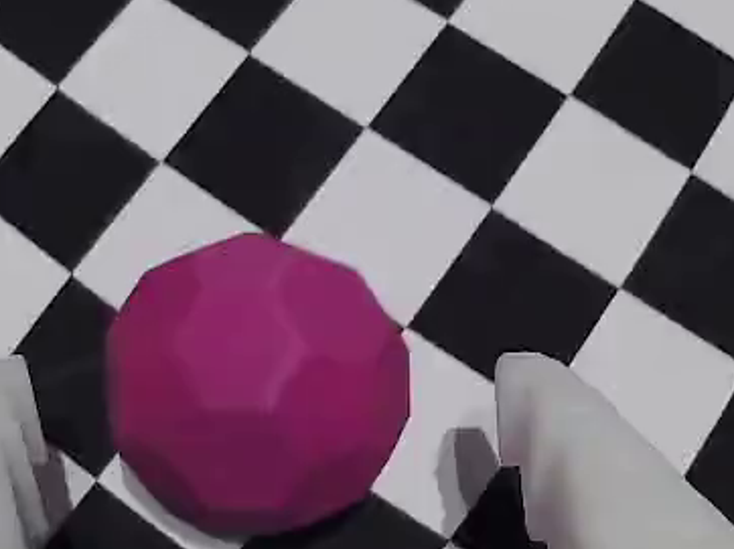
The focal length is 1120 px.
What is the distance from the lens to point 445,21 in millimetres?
155

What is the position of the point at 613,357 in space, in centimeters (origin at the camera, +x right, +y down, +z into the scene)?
(3.1, 1.1, 14.0)

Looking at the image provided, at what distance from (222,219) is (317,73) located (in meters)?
0.025

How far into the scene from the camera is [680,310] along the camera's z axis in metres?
0.142

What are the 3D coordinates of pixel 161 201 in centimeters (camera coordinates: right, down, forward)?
(-2.8, -1.0, 14.8)

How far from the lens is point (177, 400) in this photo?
0.358 feet

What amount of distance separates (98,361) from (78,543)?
0.080 ft

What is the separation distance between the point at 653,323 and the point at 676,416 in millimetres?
13

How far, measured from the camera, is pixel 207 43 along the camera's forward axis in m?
0.154

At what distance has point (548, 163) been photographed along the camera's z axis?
14.8 centimetres

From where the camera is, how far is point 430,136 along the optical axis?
15.0cm

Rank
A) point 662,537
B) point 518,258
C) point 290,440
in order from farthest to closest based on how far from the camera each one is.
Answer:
point 518,258, point 290,440, point 662,537

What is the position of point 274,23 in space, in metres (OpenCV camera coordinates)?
(-0.013, -0.036, 0.155)

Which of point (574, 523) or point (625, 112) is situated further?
point (625, 112)

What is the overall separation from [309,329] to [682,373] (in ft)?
0.179

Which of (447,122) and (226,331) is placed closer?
(226,331)

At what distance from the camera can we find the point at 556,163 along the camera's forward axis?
0.148 meters

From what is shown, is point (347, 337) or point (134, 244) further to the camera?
point (134, 244)

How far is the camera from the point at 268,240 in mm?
120

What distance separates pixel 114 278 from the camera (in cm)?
14.4

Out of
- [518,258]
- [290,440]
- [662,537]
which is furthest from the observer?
[518,258]

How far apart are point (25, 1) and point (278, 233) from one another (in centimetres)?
5.5
